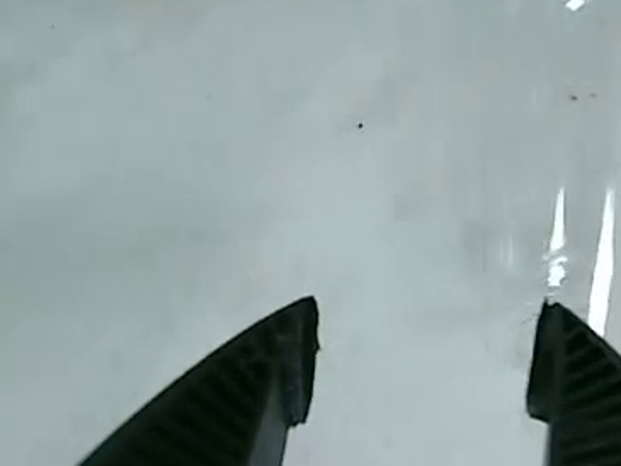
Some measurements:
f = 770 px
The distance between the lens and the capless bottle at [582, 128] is 19.7 cm.
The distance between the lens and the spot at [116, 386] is 22.1 cm.
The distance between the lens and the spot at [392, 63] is 19.2 cm.
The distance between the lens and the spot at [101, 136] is 19.9 cm.
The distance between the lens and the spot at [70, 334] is 21.6 cm.
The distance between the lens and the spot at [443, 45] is 19.0 cm.
